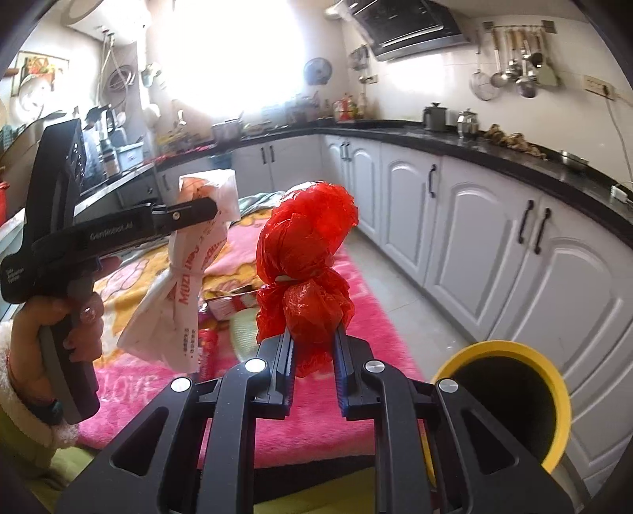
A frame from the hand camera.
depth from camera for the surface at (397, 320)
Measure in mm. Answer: It's roughly 1016 mm from the lens.
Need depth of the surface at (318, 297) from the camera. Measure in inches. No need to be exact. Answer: Approximately 4 in.
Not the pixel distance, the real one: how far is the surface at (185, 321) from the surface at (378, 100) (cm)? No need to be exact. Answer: I get 214 cm.
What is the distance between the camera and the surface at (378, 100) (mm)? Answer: It's roughly 1674 mm from the lens.
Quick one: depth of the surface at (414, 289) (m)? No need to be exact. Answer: About 1.15 m from the camera.
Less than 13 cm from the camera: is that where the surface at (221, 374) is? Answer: no
